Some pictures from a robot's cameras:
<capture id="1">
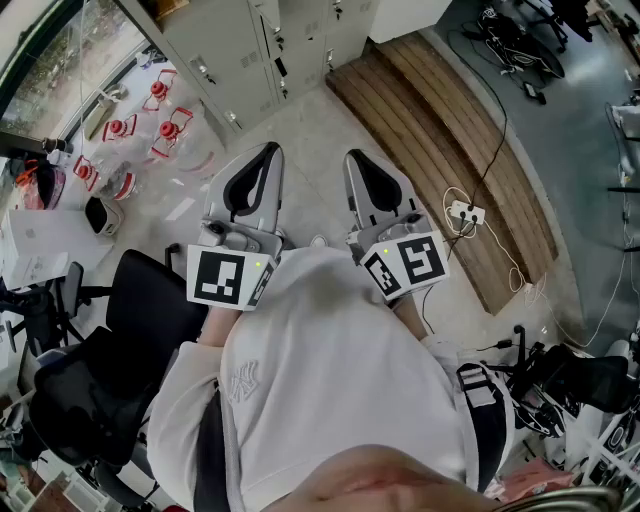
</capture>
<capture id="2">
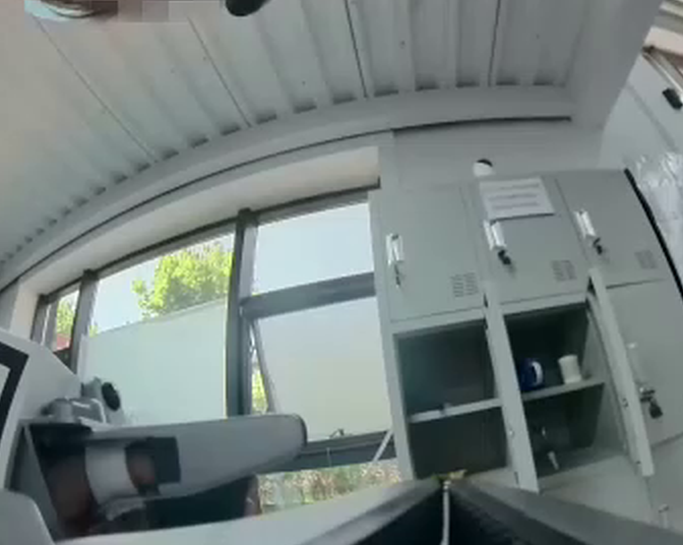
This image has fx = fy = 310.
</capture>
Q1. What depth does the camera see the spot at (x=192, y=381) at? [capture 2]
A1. Approximately 1.78 meters.

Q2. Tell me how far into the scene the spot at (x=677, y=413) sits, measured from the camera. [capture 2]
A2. Approximately 0.40 meters.

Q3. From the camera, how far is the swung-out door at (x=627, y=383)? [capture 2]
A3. Approximately 0.34 meters.

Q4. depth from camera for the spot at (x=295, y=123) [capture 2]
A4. Approximately 1.81 meters.

